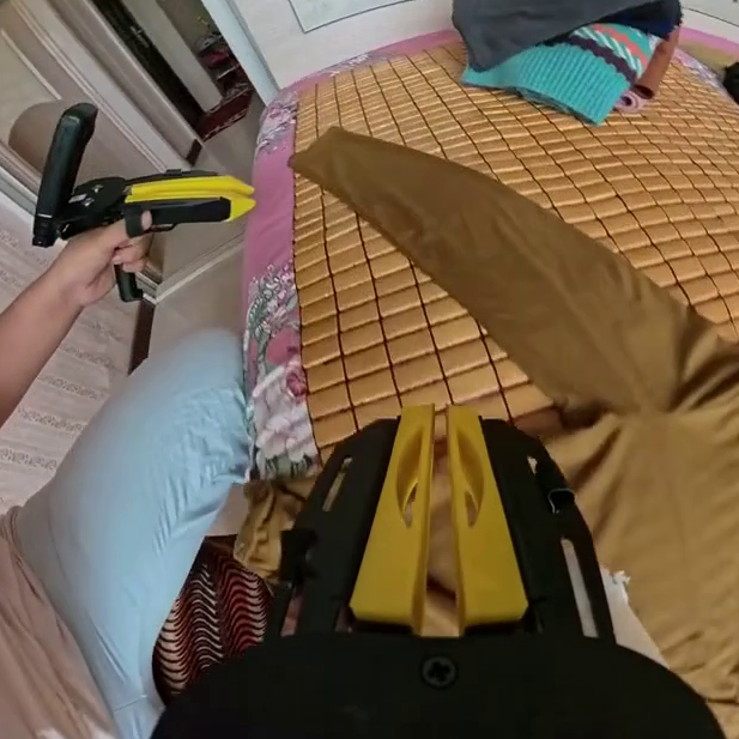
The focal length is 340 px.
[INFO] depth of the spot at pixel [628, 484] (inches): 8.0
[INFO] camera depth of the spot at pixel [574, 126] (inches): 14.4
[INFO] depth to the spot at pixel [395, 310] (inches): 13.4
